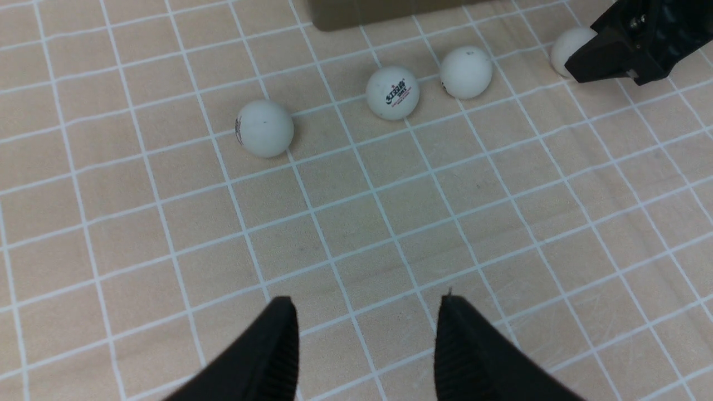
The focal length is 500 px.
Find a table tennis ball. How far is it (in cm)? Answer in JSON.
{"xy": [392, 85], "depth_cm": 35.8}
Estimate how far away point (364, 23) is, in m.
0.42
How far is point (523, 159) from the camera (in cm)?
39.1
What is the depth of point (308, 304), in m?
0.33
